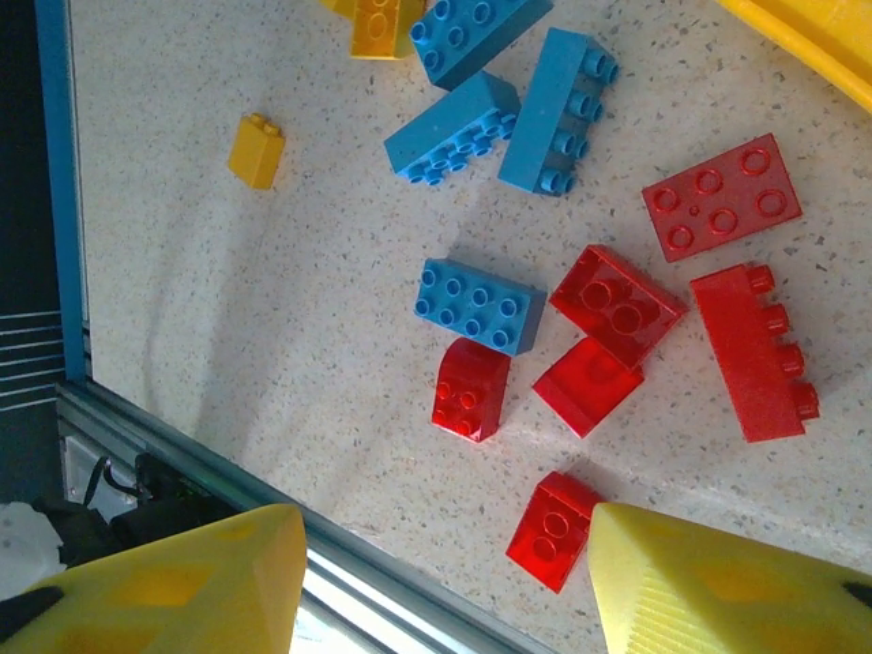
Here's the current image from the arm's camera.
Can you tell how far the yellow brick @ (259, 146) is from the camera? -> 0.351 m
camera view, up or down, to get the fingers pointed at the blue brick @ (574, 68) -> up
What's the sideways correction so the jaws line up with the yellow brick @ (259, 146)? -> 0.121 m left
how much left or right till im lined up with the blue brick @ (574, 68) -> 0.052 m right
Forward gap along the gripper's axis between gripper tips and the blue brick @ (574, 68)? -> 0.168 m
